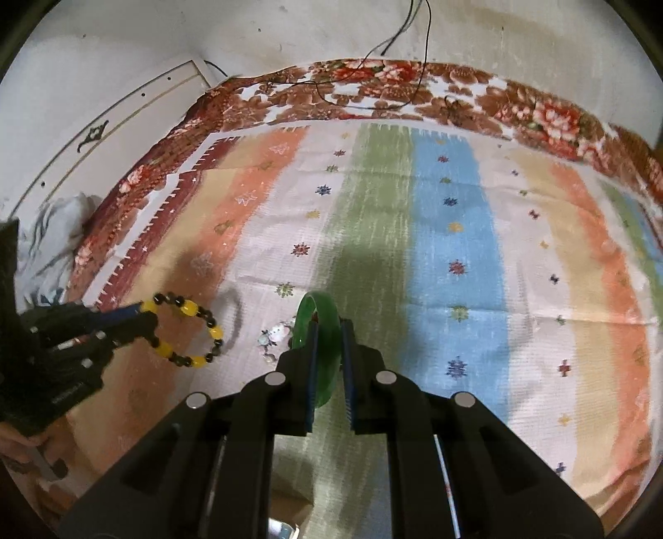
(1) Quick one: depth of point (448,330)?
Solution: 23.0 cm
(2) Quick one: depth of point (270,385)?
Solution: 7.1 cm
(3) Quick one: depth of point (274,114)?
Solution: 60.0 cm
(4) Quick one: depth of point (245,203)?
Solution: 38.3 cm
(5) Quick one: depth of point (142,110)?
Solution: 59.9 cm
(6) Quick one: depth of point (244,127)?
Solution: 58.8 cm
